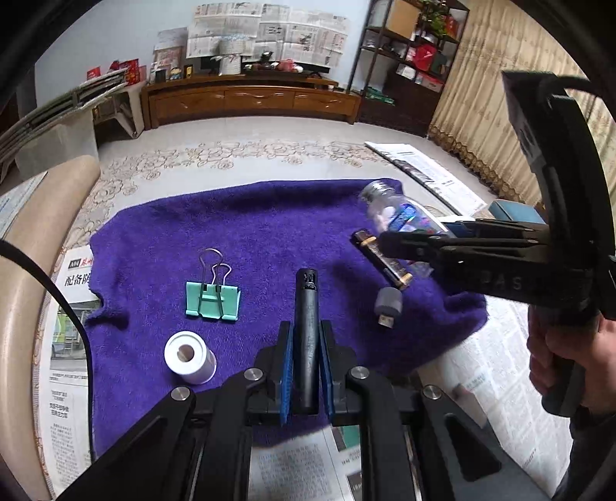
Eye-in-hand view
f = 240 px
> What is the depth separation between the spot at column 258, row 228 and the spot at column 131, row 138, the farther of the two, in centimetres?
101.1
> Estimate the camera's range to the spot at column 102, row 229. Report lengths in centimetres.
16.6
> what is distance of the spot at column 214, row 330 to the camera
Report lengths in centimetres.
16.6
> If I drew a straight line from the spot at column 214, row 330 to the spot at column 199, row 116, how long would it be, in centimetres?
194.5
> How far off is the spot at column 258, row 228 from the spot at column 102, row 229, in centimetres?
16.7
